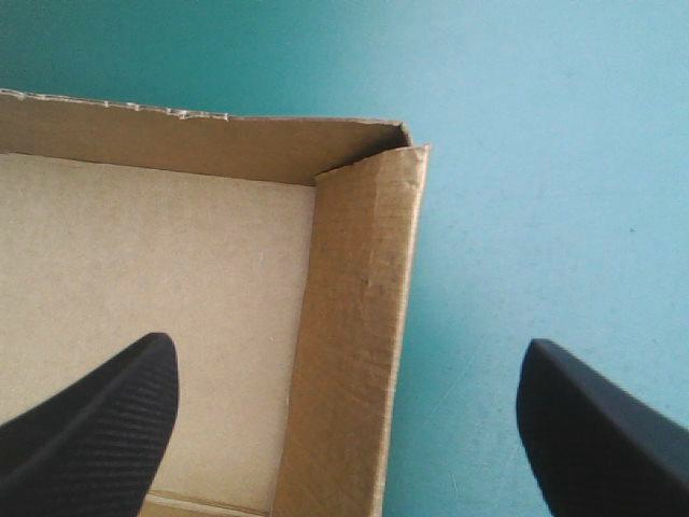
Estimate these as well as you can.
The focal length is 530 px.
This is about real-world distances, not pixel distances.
distance from the spot at column 19, row 259 to the spot at column 314, row 98 is roughly 18.9 cm
distance from the spot at column 190, row 414 to the spot at column 439, row 493 is roughly 13.7 cm
distance from the spot at column 558, row 181 to the spot at column 511, row 88 is roughly 5.6 cm
The distance from the camera to the spot at column 558, row 181 is 28.3 cm.
